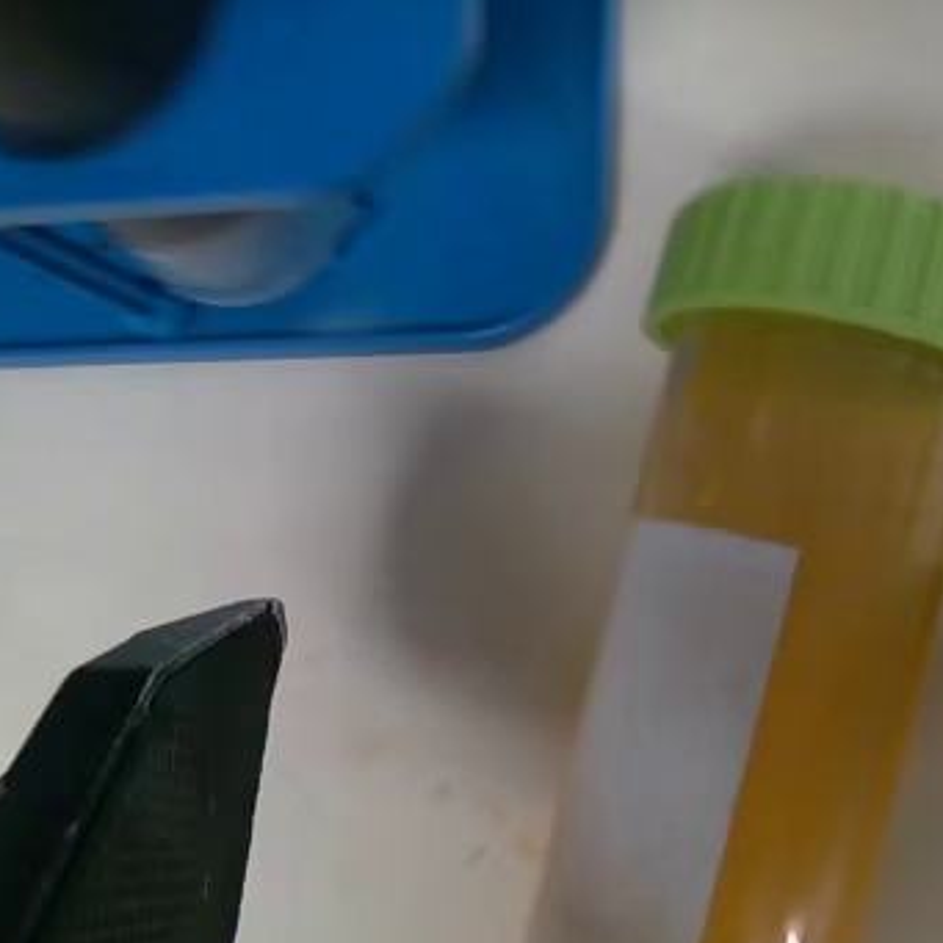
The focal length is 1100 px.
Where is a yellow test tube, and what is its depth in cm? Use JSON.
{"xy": [847, 327], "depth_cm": 9.3}
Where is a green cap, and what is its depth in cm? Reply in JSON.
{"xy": [897, 264], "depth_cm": 9.1}
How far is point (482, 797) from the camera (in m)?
0.12
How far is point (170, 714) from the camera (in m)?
0.07
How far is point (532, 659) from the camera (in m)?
0.12
